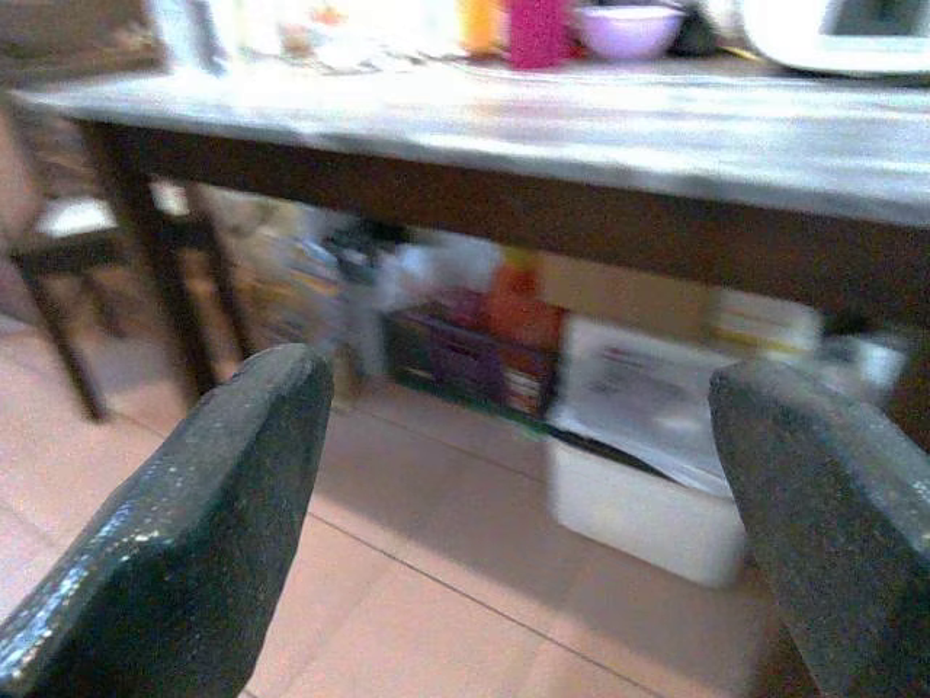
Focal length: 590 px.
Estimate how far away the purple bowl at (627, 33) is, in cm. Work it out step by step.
True size ≈ 13.7 cm
Edges: (581, 33), (677, 33)
Size in pixels = 677 − 581 = 96 px
Distance from the camera = focal length × true size / size in pixels = 590 × 13.7 / 96 = 84.2 cm
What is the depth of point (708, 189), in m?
0.401
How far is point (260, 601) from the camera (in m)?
0.073
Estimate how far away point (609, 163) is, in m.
0.425
